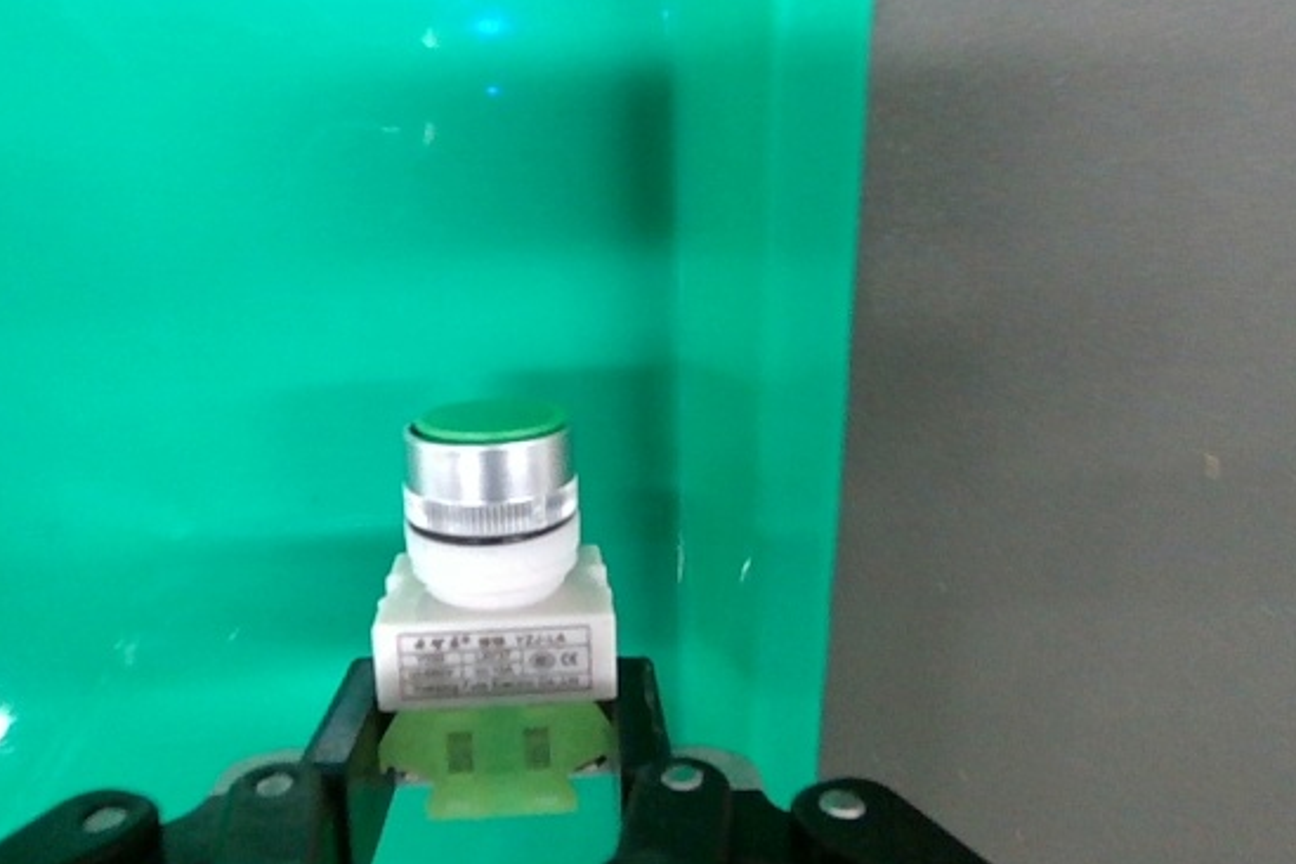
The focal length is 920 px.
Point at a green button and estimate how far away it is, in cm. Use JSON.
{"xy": [494, 419], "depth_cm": 14.7}
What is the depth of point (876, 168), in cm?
16.7
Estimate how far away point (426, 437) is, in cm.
14.4
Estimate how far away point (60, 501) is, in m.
0.19
